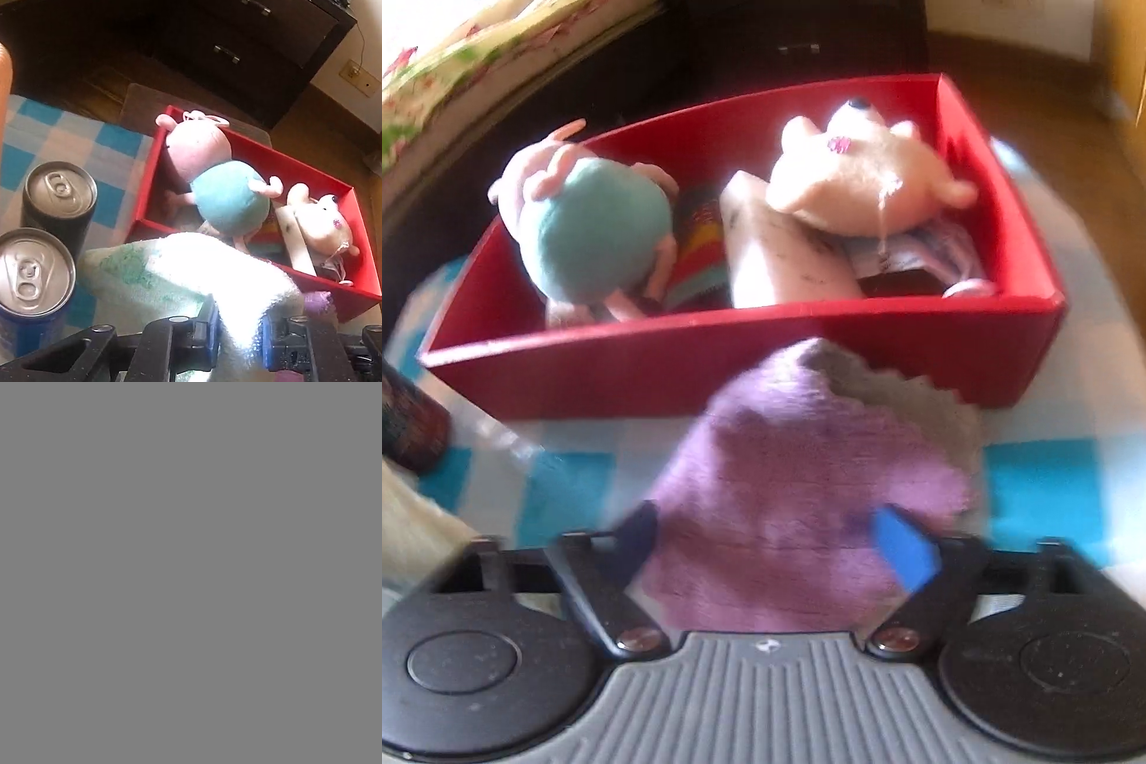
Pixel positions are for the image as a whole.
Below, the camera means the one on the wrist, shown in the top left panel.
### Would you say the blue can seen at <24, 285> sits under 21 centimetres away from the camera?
Yes.

